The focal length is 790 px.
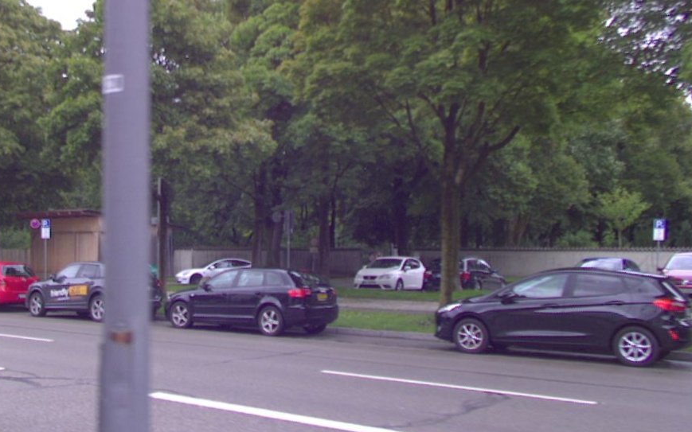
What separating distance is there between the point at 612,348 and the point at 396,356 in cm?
325

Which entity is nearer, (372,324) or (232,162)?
(372,324)

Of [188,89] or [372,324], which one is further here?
[188,89]

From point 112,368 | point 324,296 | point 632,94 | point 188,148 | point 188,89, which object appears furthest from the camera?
point 188,89

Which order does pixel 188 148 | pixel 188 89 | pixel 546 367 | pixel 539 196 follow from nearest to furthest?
1. pixel 546 367
2. pixel 188 148
3. pixel 188 89
4. pixel 539 196

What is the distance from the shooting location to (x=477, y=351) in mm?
13822

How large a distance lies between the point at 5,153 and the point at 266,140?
9.36 m

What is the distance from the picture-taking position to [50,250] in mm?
44003

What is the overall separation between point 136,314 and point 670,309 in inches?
464

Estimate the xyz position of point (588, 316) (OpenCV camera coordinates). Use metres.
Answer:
(3.65, 1.52, 13.04)

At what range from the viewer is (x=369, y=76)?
53.0ft

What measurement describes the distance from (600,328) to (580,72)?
4901 mm

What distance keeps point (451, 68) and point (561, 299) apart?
4.56m

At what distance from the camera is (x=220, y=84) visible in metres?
21.6

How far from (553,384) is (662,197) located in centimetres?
5823

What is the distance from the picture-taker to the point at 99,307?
18.8 metres

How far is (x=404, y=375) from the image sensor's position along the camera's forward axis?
10.8 meters

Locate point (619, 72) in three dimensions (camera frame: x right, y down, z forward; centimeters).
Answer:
(469, -242, 1505)

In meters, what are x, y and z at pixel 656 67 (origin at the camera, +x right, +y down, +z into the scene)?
(5.36, -2.54, 15.30)

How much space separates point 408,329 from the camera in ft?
57.7

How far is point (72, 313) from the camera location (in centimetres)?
1945

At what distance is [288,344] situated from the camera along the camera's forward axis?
15.2 metres

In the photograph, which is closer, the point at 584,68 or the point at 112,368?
the point at 112,368
